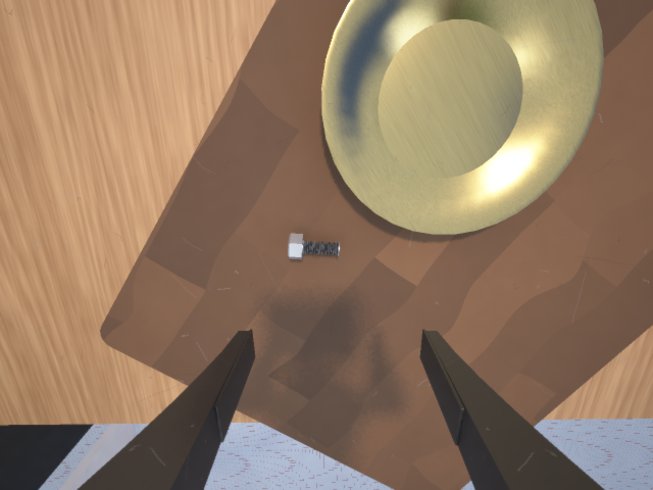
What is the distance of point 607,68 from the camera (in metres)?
0.17

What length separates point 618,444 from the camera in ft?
4.79

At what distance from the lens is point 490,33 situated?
0.535ft

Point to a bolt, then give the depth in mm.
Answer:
[302,246], 191 mm

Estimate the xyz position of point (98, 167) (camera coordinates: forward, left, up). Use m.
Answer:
(0.188, 0.147, 0.049)

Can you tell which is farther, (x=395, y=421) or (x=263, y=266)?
(x=395, y=421)

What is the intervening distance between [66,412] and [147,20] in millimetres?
305

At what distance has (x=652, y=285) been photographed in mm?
215

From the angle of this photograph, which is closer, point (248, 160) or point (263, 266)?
point (248, 160)

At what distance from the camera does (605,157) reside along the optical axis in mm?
188

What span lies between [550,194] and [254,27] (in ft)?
0.69

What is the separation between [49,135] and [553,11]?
11.67 inches

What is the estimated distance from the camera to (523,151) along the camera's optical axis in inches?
6.96

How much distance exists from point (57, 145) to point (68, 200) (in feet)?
0.11

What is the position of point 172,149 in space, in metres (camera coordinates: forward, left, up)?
(0.186, 0.097, 0.060)

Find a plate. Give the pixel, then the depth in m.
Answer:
(459, 104), 0.174 m

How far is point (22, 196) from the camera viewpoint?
19.3cm

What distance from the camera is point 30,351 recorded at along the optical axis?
22.9cm
